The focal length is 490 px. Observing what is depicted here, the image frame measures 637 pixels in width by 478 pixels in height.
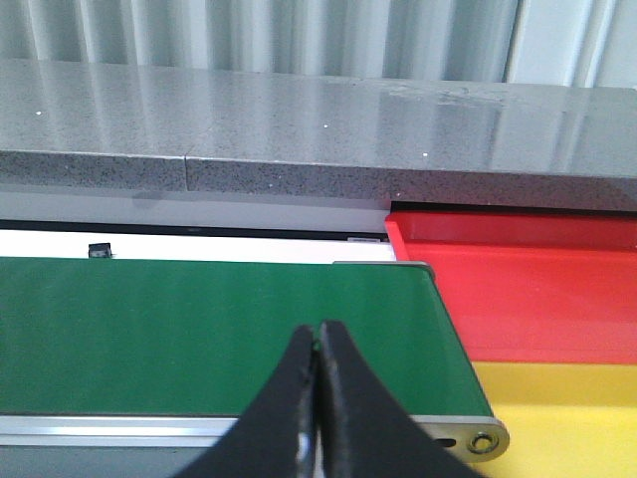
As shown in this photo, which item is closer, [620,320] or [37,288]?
[37,288]

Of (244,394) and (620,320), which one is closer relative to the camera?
(244,394)

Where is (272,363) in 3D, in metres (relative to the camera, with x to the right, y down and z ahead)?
(-0.025, 0.078, 0.279)

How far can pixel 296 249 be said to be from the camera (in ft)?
1.789

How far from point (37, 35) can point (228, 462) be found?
109.8cm

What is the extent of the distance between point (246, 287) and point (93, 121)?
390 mm

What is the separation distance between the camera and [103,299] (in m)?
0.328

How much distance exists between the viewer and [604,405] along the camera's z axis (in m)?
0.346

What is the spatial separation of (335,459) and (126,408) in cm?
20.8

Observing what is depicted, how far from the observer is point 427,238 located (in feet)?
1.835

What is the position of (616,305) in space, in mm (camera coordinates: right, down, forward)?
(283, 73, 466)

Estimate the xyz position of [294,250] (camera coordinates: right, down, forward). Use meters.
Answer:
(-0.024, 0.026, 0.543)

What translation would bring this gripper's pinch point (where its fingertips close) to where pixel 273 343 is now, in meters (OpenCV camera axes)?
(-0.028, 0.038, 0.178)

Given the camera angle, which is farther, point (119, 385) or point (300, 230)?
point (300, 230)

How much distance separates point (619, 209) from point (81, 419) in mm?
538

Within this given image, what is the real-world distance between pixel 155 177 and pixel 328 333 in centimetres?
45.8

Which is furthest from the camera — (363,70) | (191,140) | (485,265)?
(363,70)

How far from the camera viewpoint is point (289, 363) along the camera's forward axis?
0.092 m

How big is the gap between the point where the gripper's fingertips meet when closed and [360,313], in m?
0.212

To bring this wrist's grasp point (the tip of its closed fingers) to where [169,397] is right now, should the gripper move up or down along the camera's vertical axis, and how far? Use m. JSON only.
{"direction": "down", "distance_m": 0.055}

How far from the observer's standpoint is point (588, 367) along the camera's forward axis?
13.45 inches

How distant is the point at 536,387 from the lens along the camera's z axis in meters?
0.345

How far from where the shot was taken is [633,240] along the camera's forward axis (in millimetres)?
549

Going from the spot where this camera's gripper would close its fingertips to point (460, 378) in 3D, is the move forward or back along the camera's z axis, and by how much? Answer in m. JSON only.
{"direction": "forward", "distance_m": 0.156}

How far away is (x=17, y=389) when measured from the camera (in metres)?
0.253

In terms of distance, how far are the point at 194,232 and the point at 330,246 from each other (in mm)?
160

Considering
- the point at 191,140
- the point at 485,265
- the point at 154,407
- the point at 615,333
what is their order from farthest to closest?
the point at 191,140
the point at 485,265
the point at 615,333
the point at 154,407
